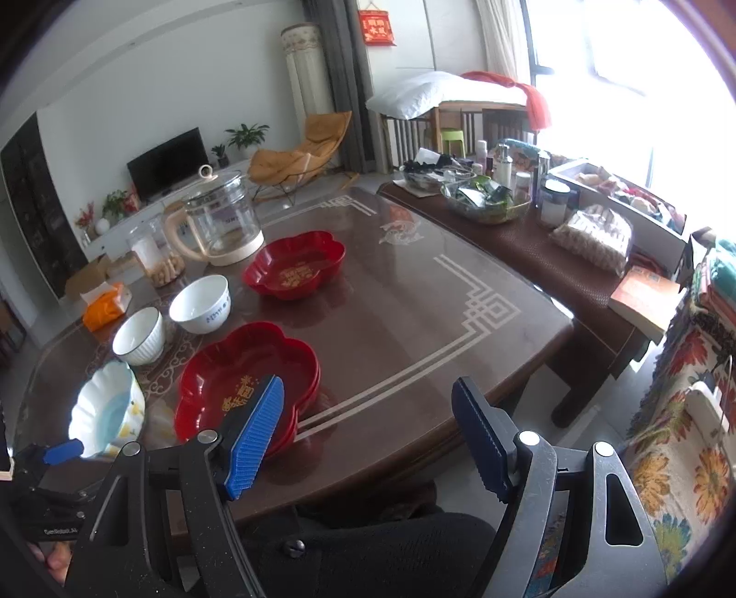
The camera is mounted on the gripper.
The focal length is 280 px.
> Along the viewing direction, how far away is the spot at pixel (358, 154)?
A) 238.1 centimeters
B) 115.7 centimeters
A) 238.1 centimeters
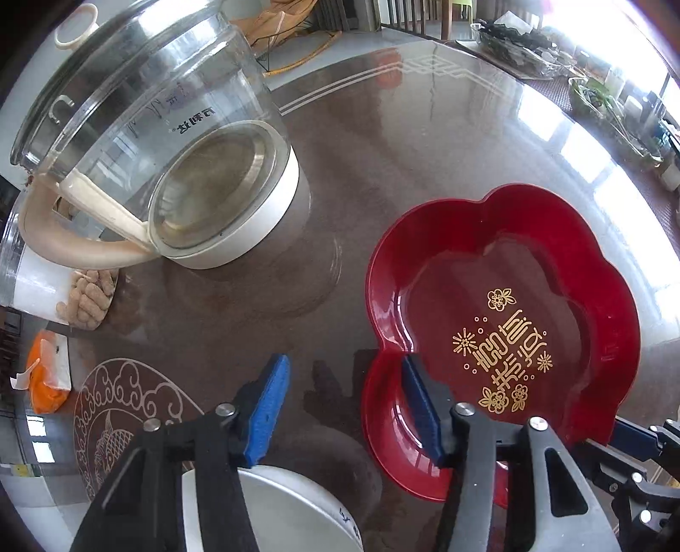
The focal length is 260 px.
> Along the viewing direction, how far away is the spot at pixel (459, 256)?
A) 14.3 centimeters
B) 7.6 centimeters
A) 14.3 centimeters
